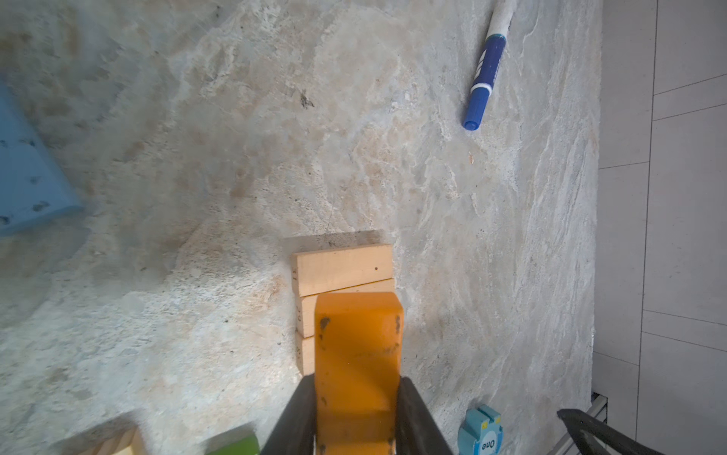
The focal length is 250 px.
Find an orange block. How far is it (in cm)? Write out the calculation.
Location: (359, 321)
Edges: (315, 373), (400, 373)
Apparent span = 400 - 315 = 85 px
Actual span ≈ 2.8 cm
Depth = focal length * actual span / apparent span = 250 * 2.8 / 85 = 8.2 cm
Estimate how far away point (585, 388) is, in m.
0.456
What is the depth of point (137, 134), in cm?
12.7
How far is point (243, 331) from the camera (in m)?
0.157
